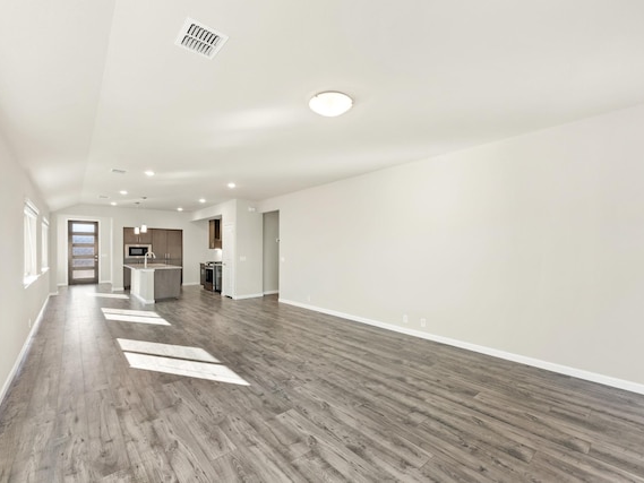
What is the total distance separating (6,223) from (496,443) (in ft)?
15.4

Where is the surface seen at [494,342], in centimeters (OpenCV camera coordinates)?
(223, 130, 400)

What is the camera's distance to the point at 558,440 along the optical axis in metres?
2.26

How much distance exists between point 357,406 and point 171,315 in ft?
16.2

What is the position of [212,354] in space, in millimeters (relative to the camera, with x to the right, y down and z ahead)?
(-1428, 1474, 4100)

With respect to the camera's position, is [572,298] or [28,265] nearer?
[572,298]

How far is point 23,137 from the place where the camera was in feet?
10.4

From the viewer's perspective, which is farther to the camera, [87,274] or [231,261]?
[87,274]

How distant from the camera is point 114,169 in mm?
5136

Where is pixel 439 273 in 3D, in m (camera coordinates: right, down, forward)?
(1.73, 0.47, 4.57)

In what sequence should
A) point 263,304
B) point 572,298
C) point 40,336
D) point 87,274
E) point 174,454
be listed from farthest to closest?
point 87,274
point 263,304
point 40,336
point 572,298
point 174,454

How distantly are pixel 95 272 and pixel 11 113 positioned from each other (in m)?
10.7

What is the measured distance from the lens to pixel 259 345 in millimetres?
4468

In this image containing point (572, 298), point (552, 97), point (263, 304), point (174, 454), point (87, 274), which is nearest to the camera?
point (174, 454)

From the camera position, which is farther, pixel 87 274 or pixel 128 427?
pixel 87 274

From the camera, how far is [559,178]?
3477 mm

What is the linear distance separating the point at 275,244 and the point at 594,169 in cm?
747

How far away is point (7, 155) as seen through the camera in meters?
3.25

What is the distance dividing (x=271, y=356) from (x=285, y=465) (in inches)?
80.1

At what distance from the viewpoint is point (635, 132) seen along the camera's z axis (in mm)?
3020

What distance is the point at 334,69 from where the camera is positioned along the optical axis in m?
2.32

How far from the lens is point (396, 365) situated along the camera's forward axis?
369 centimetres

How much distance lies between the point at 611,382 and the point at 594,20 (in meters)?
3.31
